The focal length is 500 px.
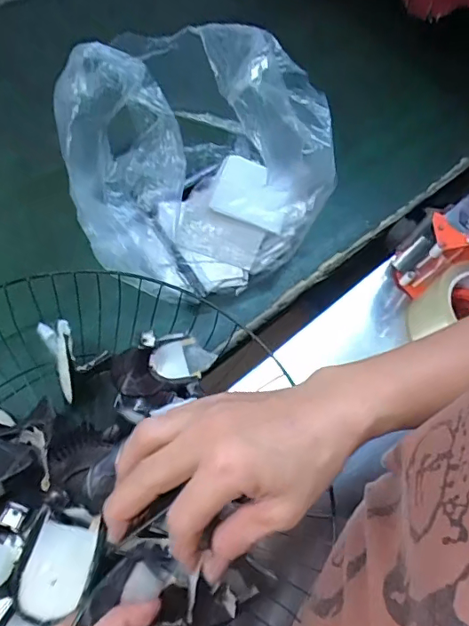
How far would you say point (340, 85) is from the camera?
0.876 metres

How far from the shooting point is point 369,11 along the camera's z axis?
28.57 inches

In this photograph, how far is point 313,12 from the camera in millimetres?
780

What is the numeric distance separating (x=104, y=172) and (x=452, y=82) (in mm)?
644

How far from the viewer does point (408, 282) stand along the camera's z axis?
549 mm

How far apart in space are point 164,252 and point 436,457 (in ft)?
1.140

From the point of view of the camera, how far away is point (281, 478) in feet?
0.862

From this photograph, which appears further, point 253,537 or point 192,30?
point 192,30

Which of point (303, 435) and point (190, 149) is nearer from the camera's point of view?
point (303, 435)

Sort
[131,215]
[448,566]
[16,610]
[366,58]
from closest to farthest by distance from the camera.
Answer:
[448,566] < [16,610] < [131,215] < [366,58]

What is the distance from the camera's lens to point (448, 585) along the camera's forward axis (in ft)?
0.572

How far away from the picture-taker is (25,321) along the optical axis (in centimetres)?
42.8

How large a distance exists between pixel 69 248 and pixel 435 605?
0.435m

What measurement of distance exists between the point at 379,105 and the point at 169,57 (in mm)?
537

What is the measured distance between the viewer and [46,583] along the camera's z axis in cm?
31.5

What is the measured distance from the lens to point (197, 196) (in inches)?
20.92

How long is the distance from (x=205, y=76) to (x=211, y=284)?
0.711 ft

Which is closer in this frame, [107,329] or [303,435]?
[303,435]

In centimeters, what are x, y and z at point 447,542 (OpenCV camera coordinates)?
(7.9, 8.5, 18.5)

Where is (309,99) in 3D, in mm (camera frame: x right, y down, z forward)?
(70, -199, 463)

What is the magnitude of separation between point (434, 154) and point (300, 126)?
380 mm

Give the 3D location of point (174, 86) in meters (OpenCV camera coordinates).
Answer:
(-0.066, -0.249, 0.548)

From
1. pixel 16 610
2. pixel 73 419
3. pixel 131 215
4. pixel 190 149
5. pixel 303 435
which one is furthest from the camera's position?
pixel 190 149
